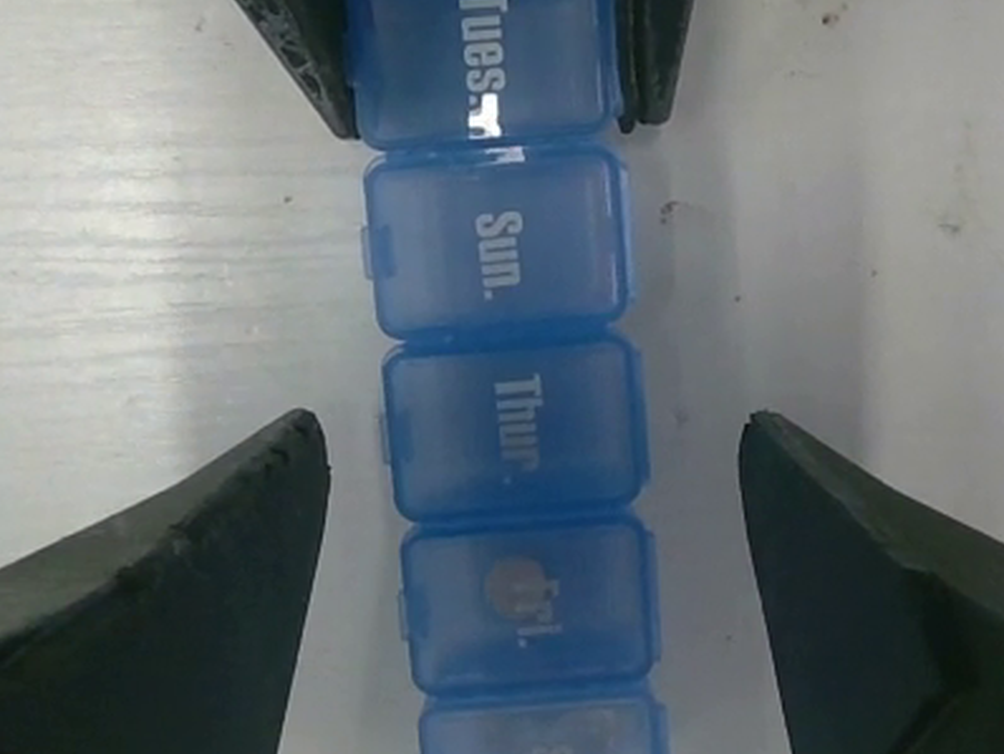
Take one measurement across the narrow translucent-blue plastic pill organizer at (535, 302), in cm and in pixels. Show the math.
Actual span ≈ 3.9 cm
Endpoints: (376, 314), (630, 296)
Span in pixels = sqrt((630 - 376)^2 + (314 - 296)^2) = 255 px
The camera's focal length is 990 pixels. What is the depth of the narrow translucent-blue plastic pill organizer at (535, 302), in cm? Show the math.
Distance = focal length * actual span / span in pixels = 990 * 3.9 / 255 = 15.1 cm
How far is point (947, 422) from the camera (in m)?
0.18
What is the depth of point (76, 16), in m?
0.17
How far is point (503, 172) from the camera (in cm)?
14.9
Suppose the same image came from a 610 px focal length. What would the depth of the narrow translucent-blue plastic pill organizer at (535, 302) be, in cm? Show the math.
Distance = focal length * actual span / span in pixels = 610 * 3.9 / 255 = 9.3 cm
